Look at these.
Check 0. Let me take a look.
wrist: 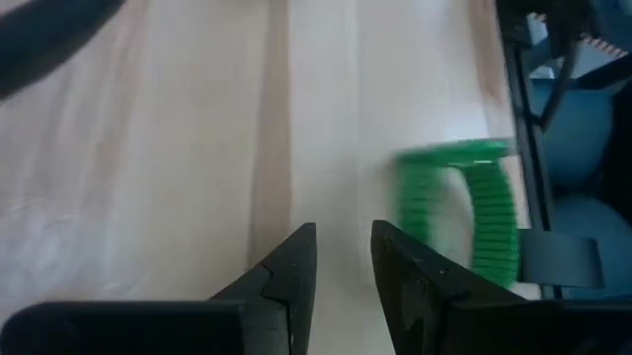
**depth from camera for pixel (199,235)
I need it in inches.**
~4.2 inches

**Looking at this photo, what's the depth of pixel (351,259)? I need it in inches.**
~4.9 inches

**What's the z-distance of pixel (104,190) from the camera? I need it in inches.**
~3.9 inches

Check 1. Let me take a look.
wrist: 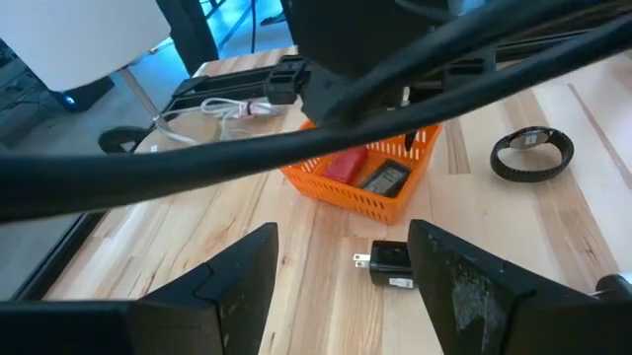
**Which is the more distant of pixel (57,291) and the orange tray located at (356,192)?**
pixel (57,291)

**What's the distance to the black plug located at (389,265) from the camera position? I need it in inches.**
~10.3 inches

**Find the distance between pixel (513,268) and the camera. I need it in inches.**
~2.8 inches

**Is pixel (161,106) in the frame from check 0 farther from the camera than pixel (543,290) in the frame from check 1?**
yes

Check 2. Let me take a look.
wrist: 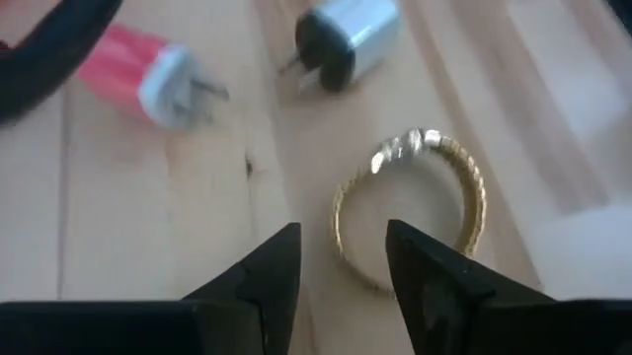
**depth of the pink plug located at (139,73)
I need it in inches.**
~4.5 inches

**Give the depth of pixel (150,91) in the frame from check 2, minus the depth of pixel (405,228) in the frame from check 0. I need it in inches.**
-0.8 inches

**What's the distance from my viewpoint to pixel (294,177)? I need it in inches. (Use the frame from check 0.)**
~4.9 inches

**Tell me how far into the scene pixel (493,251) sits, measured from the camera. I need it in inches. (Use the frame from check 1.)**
~10.9 inches

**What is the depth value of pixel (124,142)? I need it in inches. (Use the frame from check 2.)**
~5.4 inches

